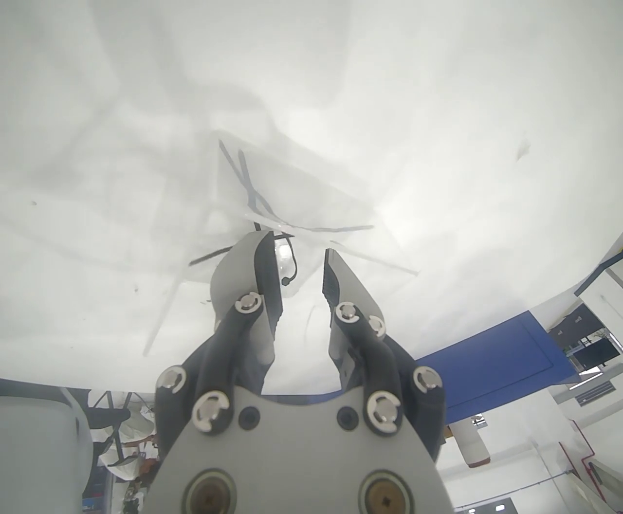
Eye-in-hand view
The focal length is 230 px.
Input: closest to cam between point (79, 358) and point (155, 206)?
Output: point (155, 206)
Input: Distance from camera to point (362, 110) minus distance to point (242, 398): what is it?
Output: ~23 millimeters
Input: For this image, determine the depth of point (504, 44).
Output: ~78 millimeters
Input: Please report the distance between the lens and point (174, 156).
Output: ~84 millimeters
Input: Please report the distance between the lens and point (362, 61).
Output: ~75 millimeters
